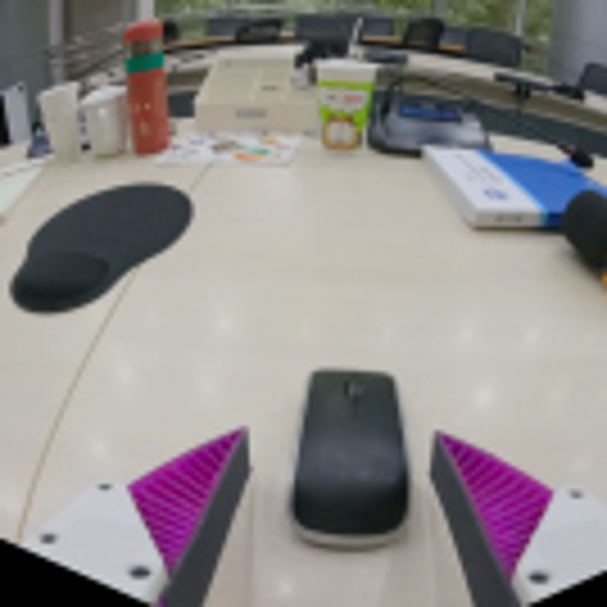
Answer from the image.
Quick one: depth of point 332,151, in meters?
About 0.556 meters.
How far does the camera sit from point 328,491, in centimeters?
Close to 17.0 centimeters.
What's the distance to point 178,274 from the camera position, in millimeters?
Its depth is about 342 millimeters.
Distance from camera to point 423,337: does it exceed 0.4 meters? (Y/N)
N
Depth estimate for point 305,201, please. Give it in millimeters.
I'd say 442 millimeters.
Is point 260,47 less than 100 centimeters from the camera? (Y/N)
N
